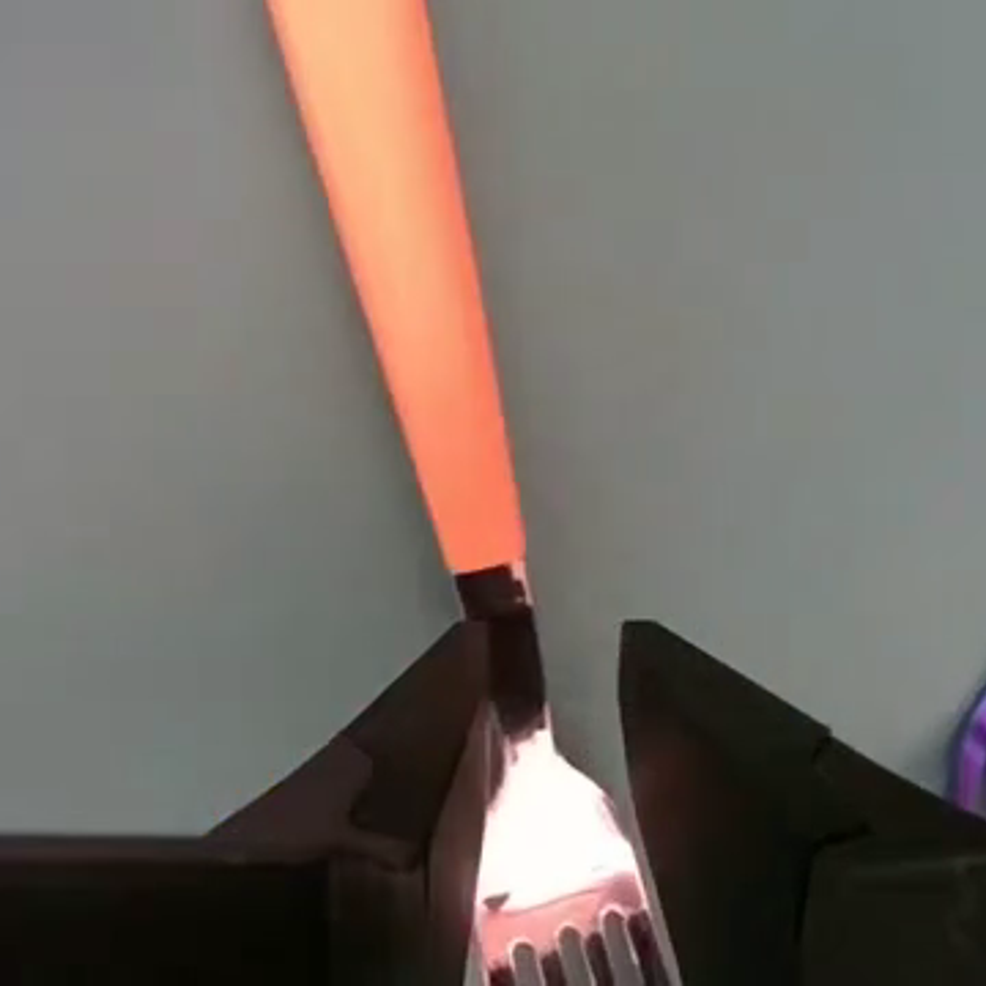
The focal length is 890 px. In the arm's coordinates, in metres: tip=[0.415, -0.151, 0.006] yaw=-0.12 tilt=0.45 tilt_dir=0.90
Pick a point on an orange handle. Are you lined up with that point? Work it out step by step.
Orange handle: pixel (403, 302)
Going straight down, the gripper lands at: (545, 655)
Offset right in the image ≈ -0.018 m
Offset up in the image ≈ 0.042 m
Image right, in the arm's axes = (cos(yaw), sin(yaw)) = (cos(-0.12), sin(-0.12)) = (0.993, -0.120)
Image up, in the arm's axes = (-sin(yaw), cos(yaw)) = (0.120, 0.993)
Move = offset right * image right + offset up * image up = -0.018 * (0.993, -0.120) + 0.042 * (0.120, 0.993) = (-0.013, 0.044) m
Target = tip + move = (0.415, -0.151) + (-0.013, 0.044) = (0.402, -0.107) m
Distance to move = sqrt((-0.013)^2 + 0.044^2) = 0.046 m
Lined up (within 0.02 m)? 0.046 >= 0.02, so no
